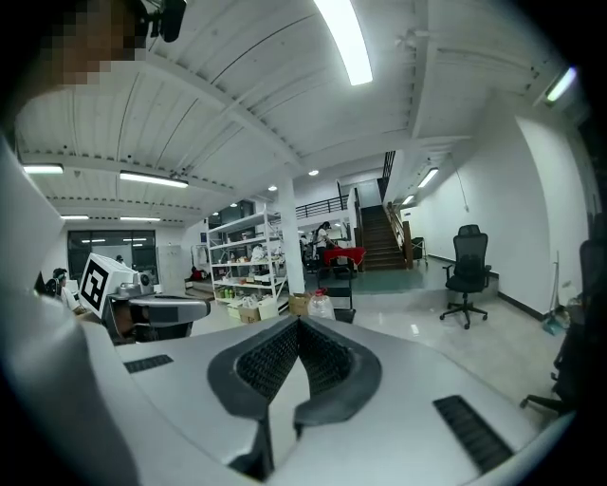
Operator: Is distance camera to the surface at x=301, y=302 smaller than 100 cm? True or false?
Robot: False
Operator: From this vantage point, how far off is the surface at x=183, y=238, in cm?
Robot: 479.0
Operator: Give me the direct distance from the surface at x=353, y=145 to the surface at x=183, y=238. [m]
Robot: 6.398
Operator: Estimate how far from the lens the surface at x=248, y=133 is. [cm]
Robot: 163.8
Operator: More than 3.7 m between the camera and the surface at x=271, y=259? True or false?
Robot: False
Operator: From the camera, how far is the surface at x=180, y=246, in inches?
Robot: 180.8
